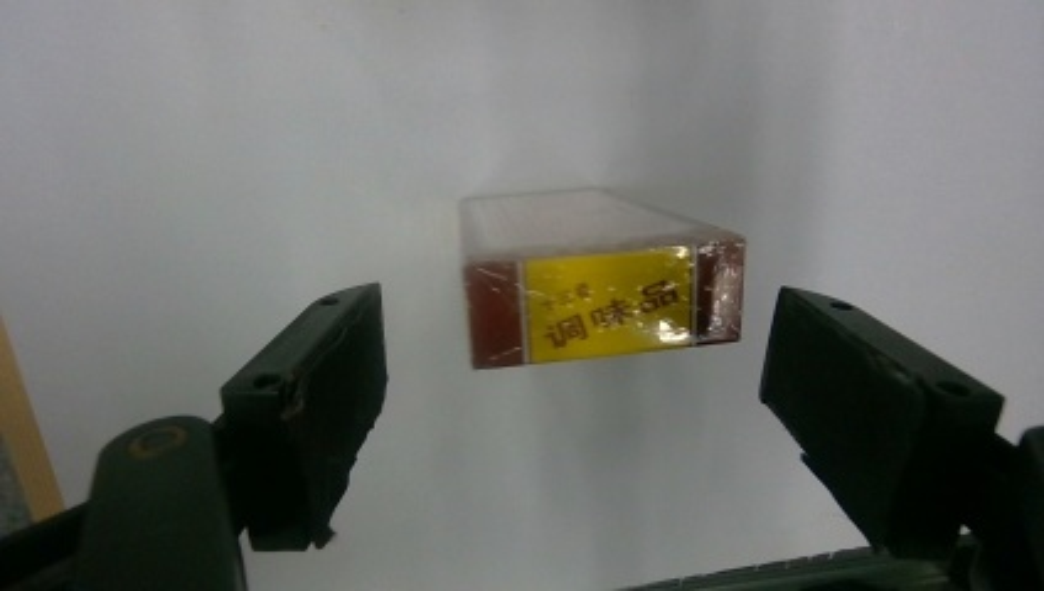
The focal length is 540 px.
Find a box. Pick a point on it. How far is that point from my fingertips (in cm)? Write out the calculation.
Where the fingertips would meet: at (563, 326), depth ≈ 11.2 cm
Box: at (604, 277), depth ≈ 10.8 cm
Ahead = object depth − fingertip depth = 10.8 − 11.2 = -0.4 cm
Right of the fingertips ≈ 0.8 cm
Down from the fingertips ≈ -1.0 cm
Total distance = √(ahead² + right² + down²) = √((-0.4)² + 0.8² + (-1.0)²) = 1.3 cm
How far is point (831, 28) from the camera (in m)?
0.216
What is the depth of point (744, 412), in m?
0.258
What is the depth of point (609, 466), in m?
0.258
